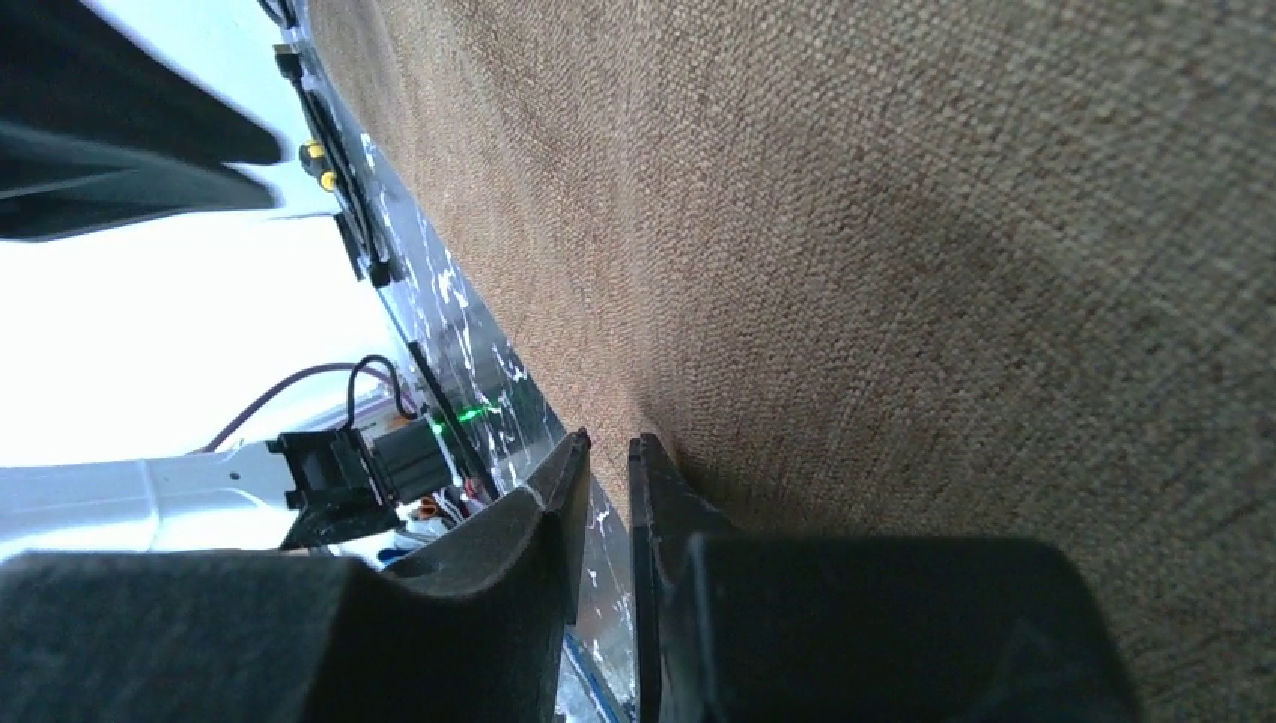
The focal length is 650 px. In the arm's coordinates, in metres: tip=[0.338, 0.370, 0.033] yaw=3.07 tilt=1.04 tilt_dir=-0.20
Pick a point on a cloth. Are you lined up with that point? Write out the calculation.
Cloth: at (856, 237)
Where the gripper would land if lowered straight down: (642, 427)
Error right in the image ≈ 0.044 m
Error up in the image ≈ 0.074 m
Image right, in the arm's axes = (cos(yaw), sin(yaw)) = (cos(3.07), sin(3.07)) = (-0.997, 0.072)
Image up, in the arm's axes = (-sin(yaw), cos(yaw)) = (-0.072, -0.997)
Move = error right × image right + error up × image up = 0.044 × (-0.997, 0.072) + 0.074 × (-0.072, -0.997) = (-0.049, -0.071) m
Target = tip + move = (0.338, 0.370) + (-0.049, -0.071) = (0.289, 0.299) m
Length of the move = √((-0.049)² + (-0.071)²) = 0.086 m
Lined up (within 0.02 m)? 0.086 ≥ 0.02, so no
